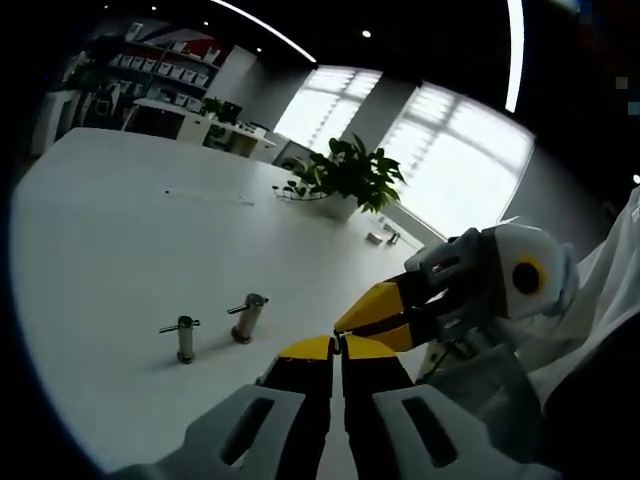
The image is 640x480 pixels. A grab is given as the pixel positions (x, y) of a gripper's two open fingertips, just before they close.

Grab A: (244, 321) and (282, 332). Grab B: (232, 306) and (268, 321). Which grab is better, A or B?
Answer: B

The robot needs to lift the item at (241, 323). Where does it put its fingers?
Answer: [[234, 303], [258, 335]]

